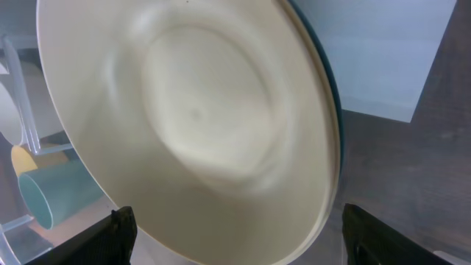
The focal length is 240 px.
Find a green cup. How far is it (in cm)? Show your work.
Location: (59, 188)
Endpoints: (44, 168), (74, 213)
Size in pixels = sqrt((74 - 44)^2 + (213 - 168)^2) = 54 px
True size: about 6.4 cm
Depth = focal length * true size / size in pixels = 240 * 6.4 / 54 = 28.4 cm
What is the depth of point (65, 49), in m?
0.163
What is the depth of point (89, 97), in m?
0.189
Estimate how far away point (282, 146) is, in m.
0.152
